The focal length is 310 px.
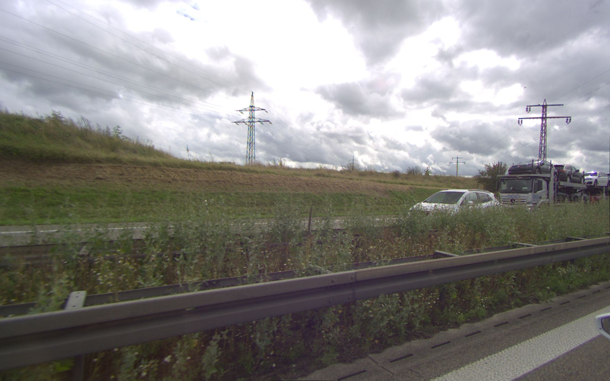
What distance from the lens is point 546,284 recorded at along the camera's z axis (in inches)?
200

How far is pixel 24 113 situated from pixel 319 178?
21027 mm

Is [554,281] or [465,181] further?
[465,181]

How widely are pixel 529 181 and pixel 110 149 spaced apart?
2999 cm

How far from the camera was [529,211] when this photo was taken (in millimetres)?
7922

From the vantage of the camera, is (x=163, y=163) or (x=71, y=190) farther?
(x=163, y=163)

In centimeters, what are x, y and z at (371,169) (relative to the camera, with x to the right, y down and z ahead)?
(759, -262, 3690)

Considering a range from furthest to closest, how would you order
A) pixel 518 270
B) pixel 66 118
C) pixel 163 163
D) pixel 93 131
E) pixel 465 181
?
pixel 465 181 → pixel 66 118 → pixel 93 131 → pixel 163 163 → pixel 518 270

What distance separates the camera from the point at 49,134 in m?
20.3

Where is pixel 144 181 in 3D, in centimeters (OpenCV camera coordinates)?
(-937, -64, 1798)

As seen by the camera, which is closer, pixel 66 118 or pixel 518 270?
pixel 518 270

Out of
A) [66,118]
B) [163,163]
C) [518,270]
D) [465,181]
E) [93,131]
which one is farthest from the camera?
[465,181]

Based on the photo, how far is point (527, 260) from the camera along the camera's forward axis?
470 cm

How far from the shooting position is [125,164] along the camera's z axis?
1868 cm

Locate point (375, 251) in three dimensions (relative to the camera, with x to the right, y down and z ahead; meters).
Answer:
(0.97, 0.81, 4.43)

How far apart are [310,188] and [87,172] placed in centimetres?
1369

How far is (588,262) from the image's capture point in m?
6.13

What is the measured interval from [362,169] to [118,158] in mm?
24660

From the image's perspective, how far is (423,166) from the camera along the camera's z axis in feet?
139

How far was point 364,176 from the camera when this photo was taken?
96.9 feet

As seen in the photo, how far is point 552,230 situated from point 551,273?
1231mm

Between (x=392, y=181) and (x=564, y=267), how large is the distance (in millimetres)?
25231

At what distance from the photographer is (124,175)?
17.8 meters
